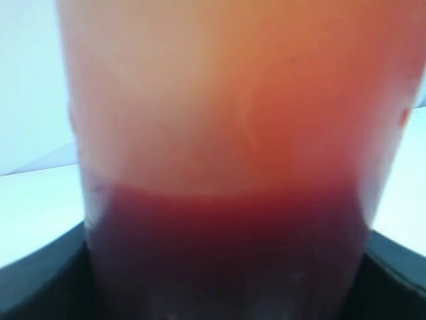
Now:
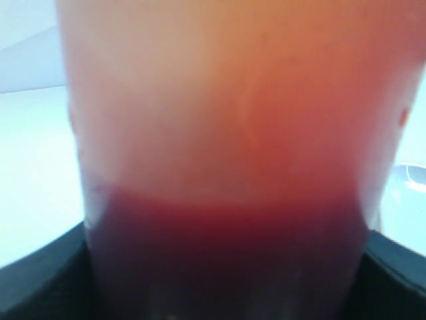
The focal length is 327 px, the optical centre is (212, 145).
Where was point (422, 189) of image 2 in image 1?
out of view
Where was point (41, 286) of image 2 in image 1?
on the gripper
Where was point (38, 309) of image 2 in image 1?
on the gripper
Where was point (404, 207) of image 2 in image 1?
out of view
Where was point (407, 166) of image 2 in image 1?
out of view
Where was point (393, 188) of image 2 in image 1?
out of view
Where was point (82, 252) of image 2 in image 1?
on the gripper
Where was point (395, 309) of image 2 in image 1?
on the gripper
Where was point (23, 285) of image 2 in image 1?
on the gripper
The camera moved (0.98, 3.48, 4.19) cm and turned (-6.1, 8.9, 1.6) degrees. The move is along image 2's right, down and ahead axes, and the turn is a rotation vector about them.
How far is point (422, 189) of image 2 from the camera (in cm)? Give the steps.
Same point in image 1: out of view, so can't triangulate
Depth by eye ≈ 24.6 cm
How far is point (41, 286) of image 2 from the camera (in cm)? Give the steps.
Same point in image 1: it moves with the camera, so can't triangulate
Depth by eye ≈ 6.2 cm
